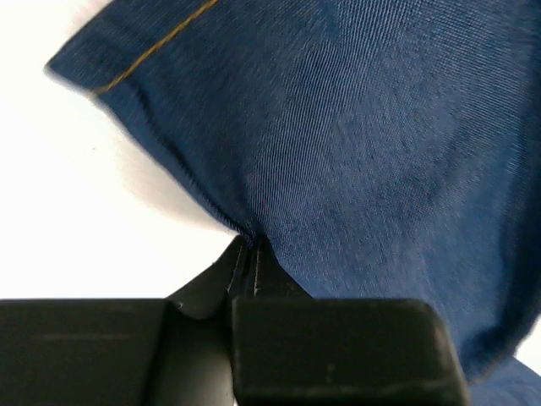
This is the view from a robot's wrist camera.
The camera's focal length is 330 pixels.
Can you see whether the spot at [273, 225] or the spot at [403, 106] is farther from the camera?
the spot at [273, 225]
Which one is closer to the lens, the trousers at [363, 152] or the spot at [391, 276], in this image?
the trousers at [363, 152]
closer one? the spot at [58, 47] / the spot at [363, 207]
the spot at [58, 47]
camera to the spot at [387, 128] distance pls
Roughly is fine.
approximately 5 inches
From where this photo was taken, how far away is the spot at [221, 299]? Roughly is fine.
approximately 3 inches
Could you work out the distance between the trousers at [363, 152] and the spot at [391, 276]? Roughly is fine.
approximately 3 inches
